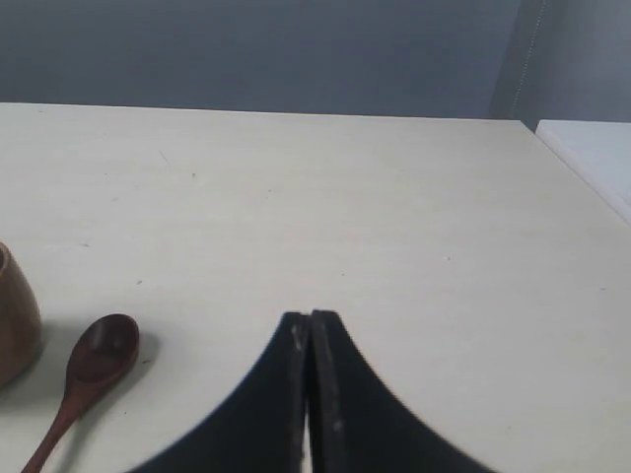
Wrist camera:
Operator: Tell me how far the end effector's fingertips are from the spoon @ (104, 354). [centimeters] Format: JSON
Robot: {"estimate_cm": 23.6}
